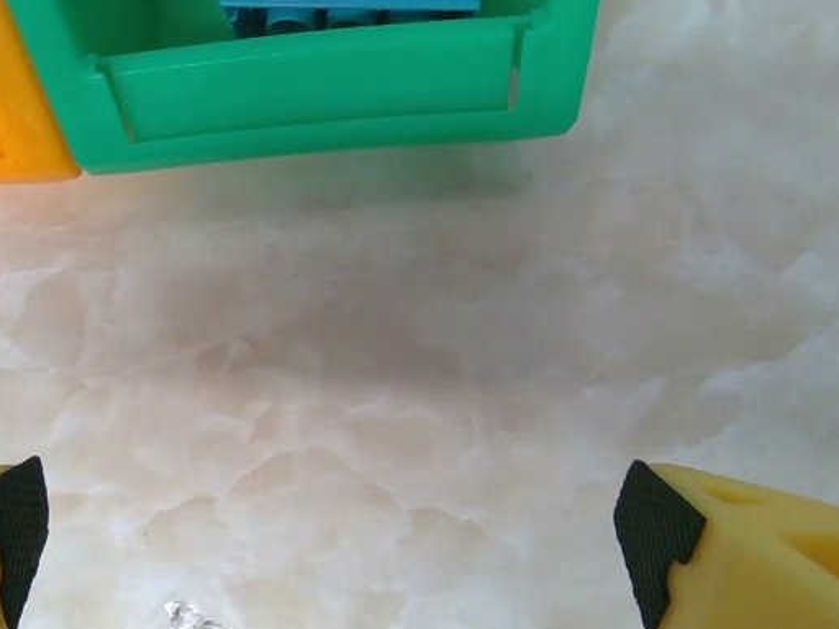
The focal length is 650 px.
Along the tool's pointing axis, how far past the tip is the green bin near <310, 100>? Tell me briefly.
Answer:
About 8.0 cm, forward only.
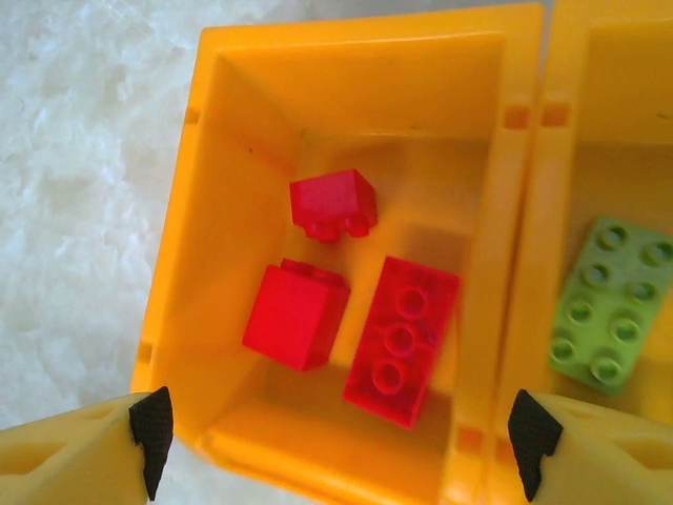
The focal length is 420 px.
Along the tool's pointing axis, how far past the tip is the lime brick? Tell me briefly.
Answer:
About 6.3 cm, forward only.
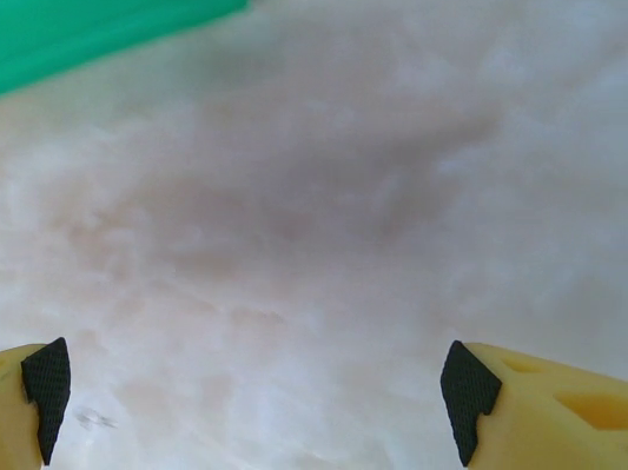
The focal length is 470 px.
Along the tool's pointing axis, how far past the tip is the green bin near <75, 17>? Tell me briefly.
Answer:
About 8.0 cm, forward only.
